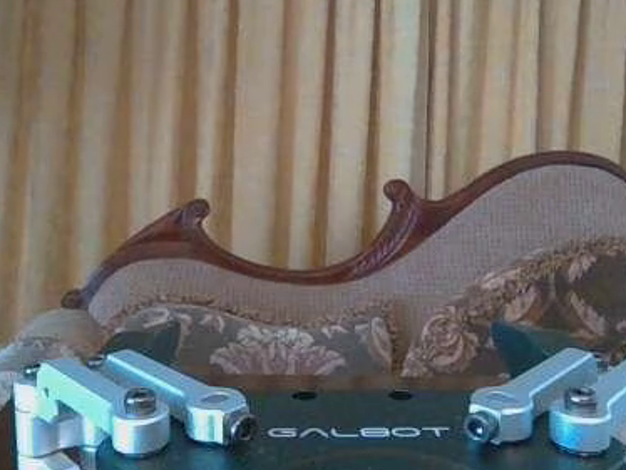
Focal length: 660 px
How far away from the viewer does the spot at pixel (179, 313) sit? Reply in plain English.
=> The camera sees the spot at pixel (179, 313) at a depth of 1.55 metres.
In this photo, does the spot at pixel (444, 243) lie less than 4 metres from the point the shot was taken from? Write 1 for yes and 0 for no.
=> 1
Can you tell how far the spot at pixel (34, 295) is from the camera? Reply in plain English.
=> The distance from the camera to the spot at pixel (34, 295) is 2.29 metres.
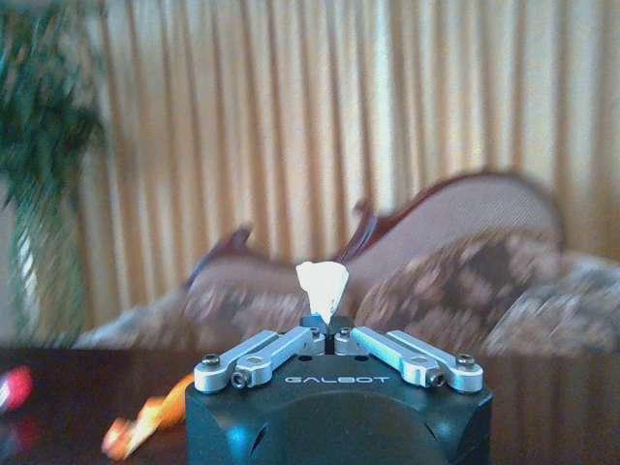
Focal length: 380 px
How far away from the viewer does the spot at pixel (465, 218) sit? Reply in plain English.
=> The camera sees the spot at pixel (465, 218) at a depth of 1.53 metres.
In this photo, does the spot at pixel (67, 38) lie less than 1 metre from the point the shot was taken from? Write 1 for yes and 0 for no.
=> 0
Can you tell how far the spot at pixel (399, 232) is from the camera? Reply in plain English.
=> The distance from the camera to the spot at pixel (399, 232) is 1.64 metres.
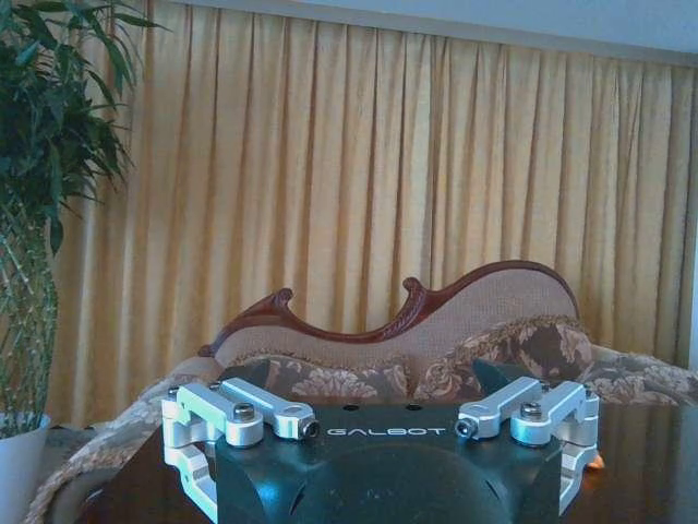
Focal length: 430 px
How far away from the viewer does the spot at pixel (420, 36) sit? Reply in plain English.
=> The camera sees the spot at pixel (420, 36) at a depth of 2.41 metres.
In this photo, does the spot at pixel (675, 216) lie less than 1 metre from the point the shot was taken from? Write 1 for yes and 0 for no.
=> 0
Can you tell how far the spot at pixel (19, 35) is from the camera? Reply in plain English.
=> The distance from the camera to the spot at pixel (19, 35) is 1.68 metres.
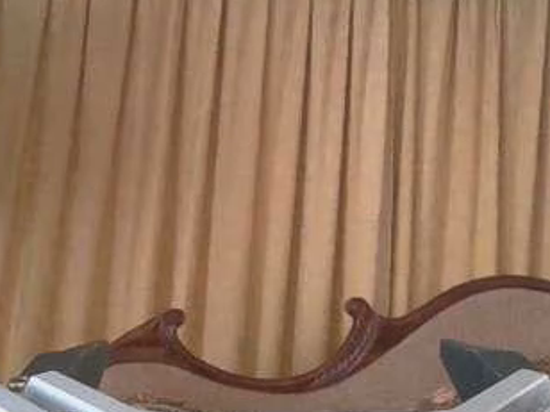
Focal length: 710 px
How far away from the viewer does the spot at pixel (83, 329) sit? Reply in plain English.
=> The camera sees the spot at pixel (83, 329) at a depth of 2.54 metres.
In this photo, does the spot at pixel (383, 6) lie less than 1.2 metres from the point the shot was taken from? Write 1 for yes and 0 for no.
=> 0
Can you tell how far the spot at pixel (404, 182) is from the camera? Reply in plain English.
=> The distance from the camera to the spot at pixel (404, 182) is 2.77 metres.
